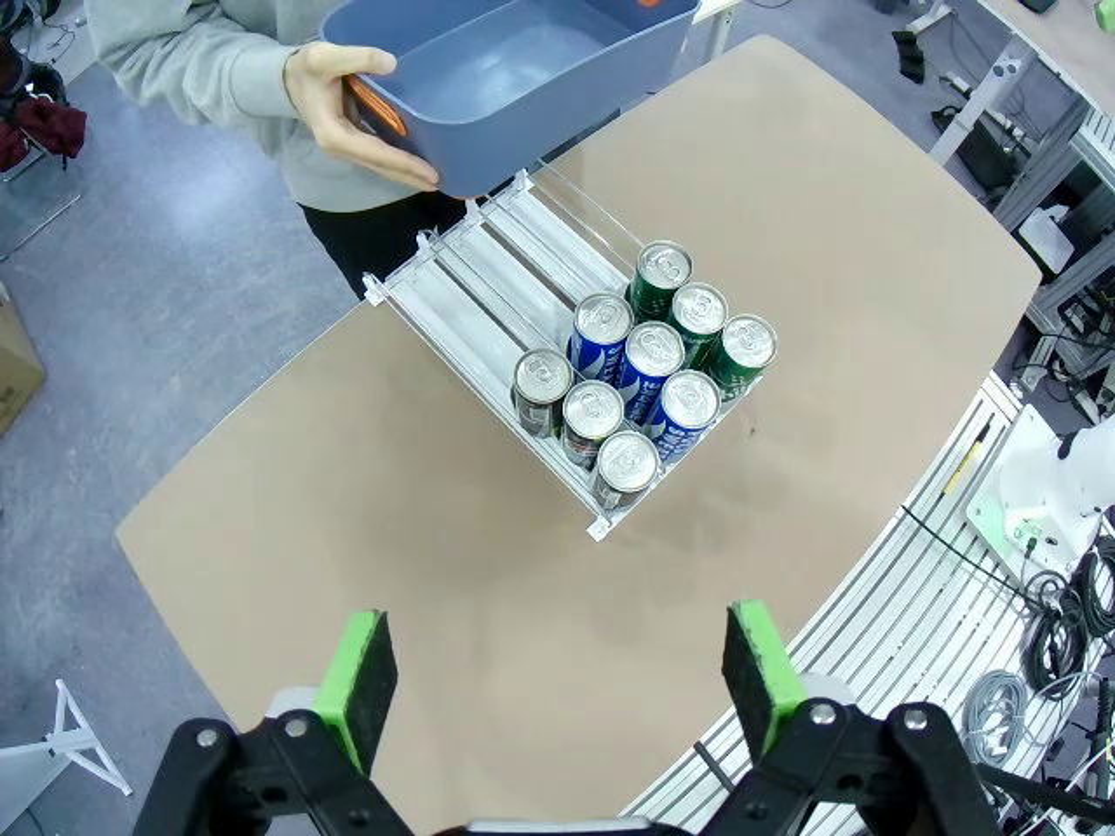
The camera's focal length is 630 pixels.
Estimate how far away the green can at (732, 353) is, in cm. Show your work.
Actual size ≈ 4.8 cm
Edges: (716, 344), (763, 370)
Size in the image = √((763 - 716)² + (370 - 344)²) = 54 px
Depth = focal length · actual size / size in the image = 630 · 4.8 / 54 = 56.0 cm
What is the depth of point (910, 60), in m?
2.017
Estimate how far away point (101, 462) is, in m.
1.502
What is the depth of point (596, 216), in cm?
72.9
